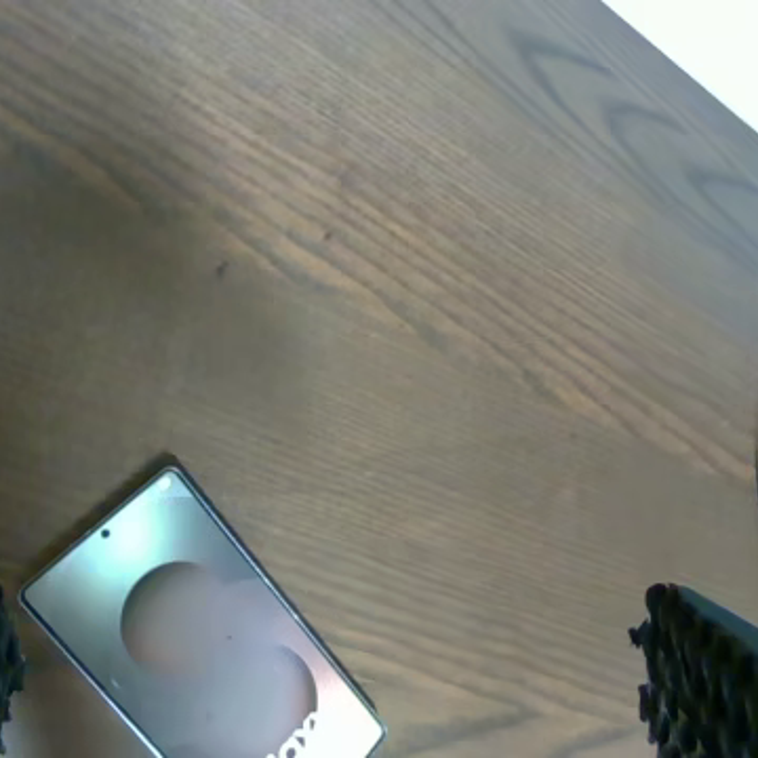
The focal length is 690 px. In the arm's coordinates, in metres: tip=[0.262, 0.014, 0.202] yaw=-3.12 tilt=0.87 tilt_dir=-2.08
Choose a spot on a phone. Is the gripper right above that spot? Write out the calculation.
Phone: pixel (161, 607)
Spot straight below the gripper: (68, 581)
Error right in the picture ≈ 0.038 m
Error up in the picture ≈ -0.011 m
Picture right, in the arm's axes = (cos(yaw), sin(yaw)) = (cos(-3.12), sin(-3.12)) = (-1.000, -0.022)
Picture up, in the arm's axes = (-sin(yaw), cos(yaw)) = (0.022, -1.000)
Move = error right * picture right + error up * picture up = 0.038 * (-1.000, -0.022) + (-0.011) * (0.022, -1.000) = (-0.038, 0.010) m
New position = tip + move = (0.262, 0.014) + (-0.038, 0.010) = (0.224, 0.024) m
Length of the move = sqrt((-0.038)^2 + 0.010^2) = 0.039 m
Lined up (within 0.02 m)? 0.039 >= 0.02, so no
